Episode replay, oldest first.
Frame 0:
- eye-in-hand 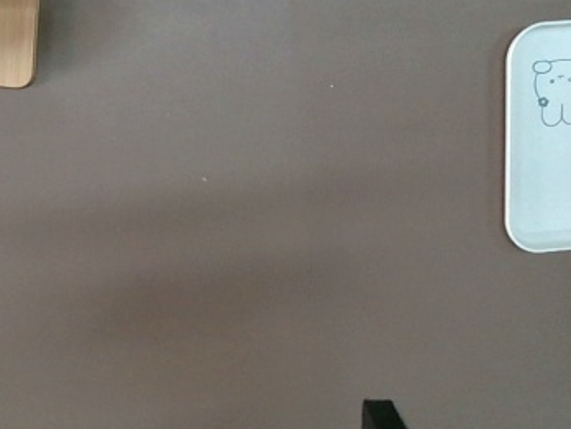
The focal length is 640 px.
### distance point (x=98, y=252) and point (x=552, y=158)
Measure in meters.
Approx. 0.444 m

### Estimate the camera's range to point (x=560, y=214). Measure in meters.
Approx. 0.649 m

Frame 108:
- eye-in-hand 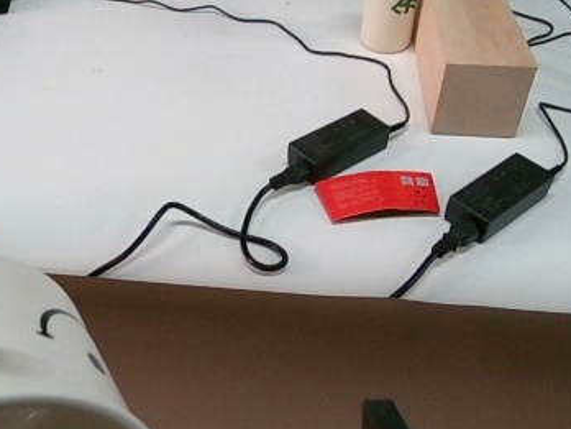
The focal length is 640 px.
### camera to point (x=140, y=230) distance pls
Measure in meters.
Approx. 0.603 m

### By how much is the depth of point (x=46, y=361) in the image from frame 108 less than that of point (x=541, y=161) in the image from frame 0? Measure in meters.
0.479 m

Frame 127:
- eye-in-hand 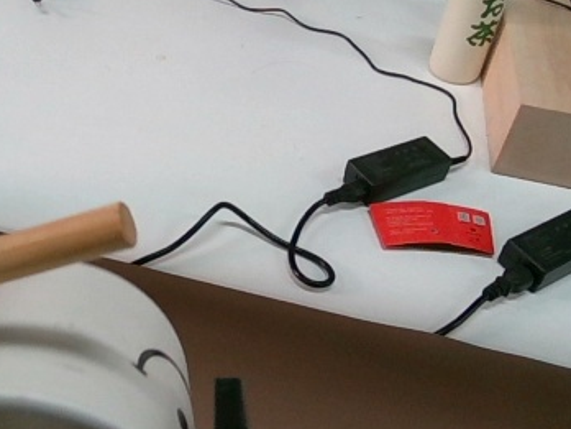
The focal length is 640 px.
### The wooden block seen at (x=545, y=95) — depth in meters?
Approx. 0.685 m

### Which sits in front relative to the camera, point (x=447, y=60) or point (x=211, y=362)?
Point (x=211, y=362)

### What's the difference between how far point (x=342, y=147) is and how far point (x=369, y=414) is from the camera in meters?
Approx. 0.244 m

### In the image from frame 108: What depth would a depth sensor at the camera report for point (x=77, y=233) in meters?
Approx. 0.595 m

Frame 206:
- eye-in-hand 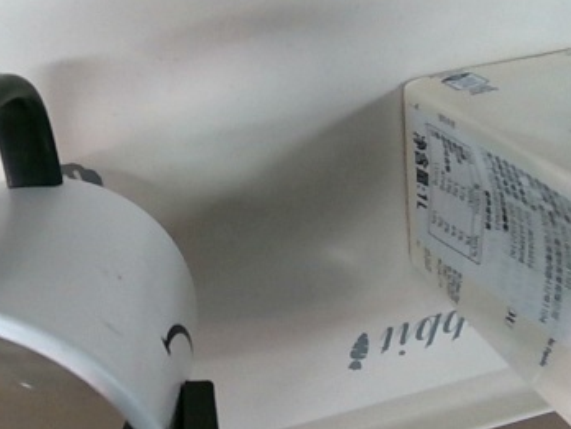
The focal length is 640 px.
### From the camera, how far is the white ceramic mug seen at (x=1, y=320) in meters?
Approx. 0.115 m

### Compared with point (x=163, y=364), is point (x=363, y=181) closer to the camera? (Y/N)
N

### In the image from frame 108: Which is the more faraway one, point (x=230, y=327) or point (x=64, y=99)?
Point (x=64, y=99)

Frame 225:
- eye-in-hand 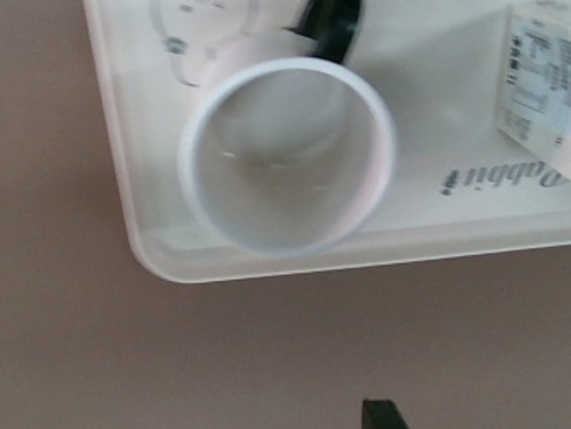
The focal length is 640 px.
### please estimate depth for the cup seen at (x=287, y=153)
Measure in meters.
Approx. 0.374 m

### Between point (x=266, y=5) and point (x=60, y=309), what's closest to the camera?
Point (x=266, y=5)

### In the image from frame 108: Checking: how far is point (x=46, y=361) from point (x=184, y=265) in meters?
Approx. 0.422 m

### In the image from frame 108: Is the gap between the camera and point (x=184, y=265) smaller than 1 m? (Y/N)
Y

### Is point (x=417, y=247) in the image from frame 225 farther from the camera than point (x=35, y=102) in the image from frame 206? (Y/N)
Y

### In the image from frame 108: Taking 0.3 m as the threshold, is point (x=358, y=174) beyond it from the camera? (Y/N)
Y

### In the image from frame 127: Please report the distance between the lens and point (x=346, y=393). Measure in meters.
Approx. 0.490 m

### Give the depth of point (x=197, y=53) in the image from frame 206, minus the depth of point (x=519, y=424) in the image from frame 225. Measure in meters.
-0.297 m

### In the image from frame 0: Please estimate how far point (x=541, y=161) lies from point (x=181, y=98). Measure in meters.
Approx. 0.350 m

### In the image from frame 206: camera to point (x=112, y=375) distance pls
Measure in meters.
Approx. 0.121 m

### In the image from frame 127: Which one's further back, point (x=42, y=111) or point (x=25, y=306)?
Point (x=42, y=111)

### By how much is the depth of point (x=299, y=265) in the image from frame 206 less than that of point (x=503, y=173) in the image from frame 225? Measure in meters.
0.160 m

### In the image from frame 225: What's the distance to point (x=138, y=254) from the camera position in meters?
Approx. 0.384 m

